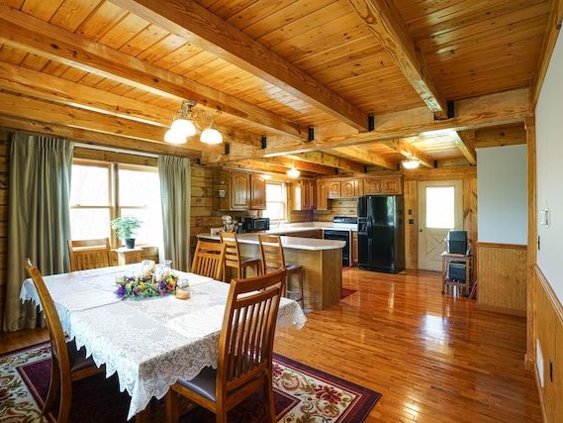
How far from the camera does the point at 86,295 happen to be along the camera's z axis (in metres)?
2.20

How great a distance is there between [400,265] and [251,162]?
3.77 m

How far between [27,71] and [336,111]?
2.38 meters

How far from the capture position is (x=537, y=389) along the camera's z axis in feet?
7.35

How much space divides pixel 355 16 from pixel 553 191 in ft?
4.74

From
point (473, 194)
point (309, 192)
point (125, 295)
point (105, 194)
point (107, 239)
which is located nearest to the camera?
point (125, 295)

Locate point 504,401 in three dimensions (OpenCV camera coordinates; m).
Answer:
(1.55, 1.32, 2.14)

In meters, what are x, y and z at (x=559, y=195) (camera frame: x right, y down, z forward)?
(1.39, -0.08, 1.54)

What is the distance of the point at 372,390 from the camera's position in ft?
7.42

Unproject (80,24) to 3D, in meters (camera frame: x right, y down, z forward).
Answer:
(-1.10, -1.02, 1.67)

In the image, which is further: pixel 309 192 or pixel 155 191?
pixel 309 192

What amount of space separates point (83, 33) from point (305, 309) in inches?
140

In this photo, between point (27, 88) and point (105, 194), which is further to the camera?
point (105, 194)

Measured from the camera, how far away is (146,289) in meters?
2.19

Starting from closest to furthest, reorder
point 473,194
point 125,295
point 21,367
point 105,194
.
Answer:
point 125,295, point 21,367, point 105,194, point 473,194

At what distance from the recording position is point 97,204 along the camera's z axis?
4.10 metres

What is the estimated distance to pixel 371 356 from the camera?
278cm

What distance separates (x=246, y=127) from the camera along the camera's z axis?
3806 mm

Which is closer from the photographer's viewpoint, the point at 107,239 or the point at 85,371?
the point at 85,371

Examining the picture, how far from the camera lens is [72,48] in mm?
1852

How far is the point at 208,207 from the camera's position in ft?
17.6

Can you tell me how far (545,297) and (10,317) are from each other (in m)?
4.78

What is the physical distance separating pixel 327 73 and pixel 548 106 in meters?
1.39
